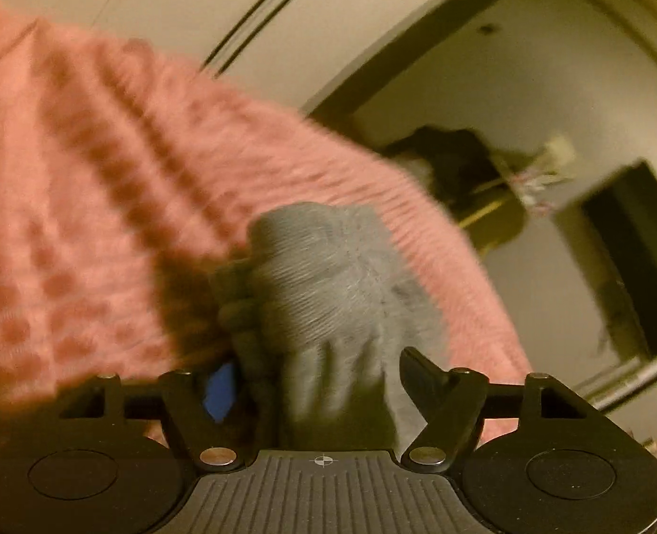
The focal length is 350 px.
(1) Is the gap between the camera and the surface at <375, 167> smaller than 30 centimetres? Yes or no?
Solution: no
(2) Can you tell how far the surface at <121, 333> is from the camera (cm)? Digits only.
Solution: 11.7
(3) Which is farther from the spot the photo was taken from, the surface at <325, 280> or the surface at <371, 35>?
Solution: surface at <371, 35>
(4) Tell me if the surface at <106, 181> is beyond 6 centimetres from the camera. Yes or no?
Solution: yes
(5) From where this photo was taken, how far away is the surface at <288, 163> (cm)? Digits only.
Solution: 28.6
